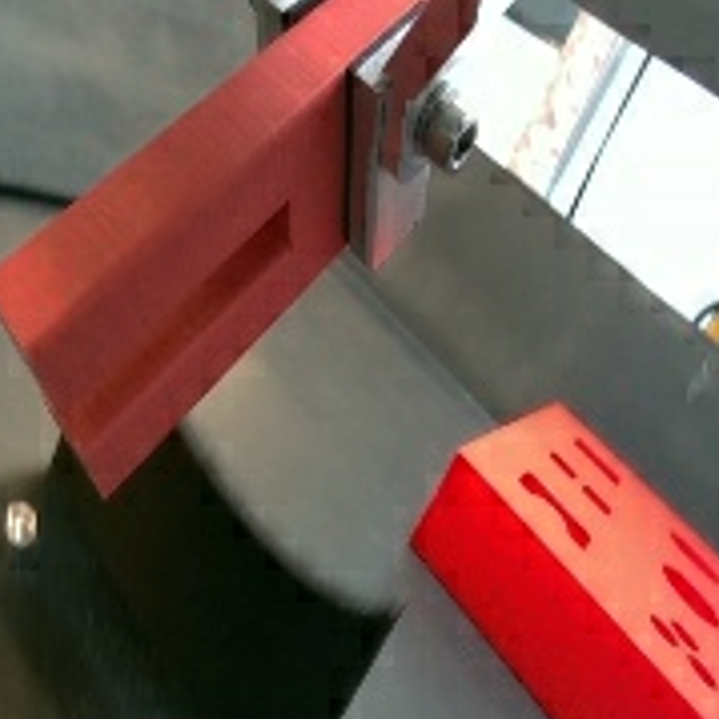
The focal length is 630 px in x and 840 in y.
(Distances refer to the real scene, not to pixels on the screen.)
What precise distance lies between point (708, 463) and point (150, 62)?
48.9cm

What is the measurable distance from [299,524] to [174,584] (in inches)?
4.48

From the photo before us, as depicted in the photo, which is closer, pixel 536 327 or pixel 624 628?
pixel 624 628

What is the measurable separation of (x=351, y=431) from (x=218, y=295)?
28.3 cm

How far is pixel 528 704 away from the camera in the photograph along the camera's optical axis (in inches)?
12.24

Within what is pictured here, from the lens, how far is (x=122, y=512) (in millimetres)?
199

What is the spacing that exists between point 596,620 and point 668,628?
5.4 cm

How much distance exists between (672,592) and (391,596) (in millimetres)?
172

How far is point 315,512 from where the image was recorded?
31.2cm

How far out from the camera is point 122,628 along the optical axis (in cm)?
19.2

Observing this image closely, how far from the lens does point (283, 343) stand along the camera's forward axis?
42.4 centimetres

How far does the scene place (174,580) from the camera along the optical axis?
18.9cm

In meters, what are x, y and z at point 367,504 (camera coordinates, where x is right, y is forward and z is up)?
(0.004, 0.349, -0.059)

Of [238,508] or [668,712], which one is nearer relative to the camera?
[238,508]

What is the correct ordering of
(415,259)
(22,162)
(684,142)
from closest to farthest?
(22,162), (415,259), (684,142)

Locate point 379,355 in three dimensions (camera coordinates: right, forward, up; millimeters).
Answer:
(16, 520, 3)

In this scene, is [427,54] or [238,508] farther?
[238,508]

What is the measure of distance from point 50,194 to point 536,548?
0.308 meters

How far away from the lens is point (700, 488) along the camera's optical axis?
514 millimetres

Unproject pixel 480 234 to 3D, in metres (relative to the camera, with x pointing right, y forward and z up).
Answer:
(0.112, 0.594, 0.088)

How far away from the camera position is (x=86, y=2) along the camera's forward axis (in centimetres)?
39.5

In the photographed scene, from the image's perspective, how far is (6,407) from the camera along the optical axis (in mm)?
234

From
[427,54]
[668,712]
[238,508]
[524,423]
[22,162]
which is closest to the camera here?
[427,54]
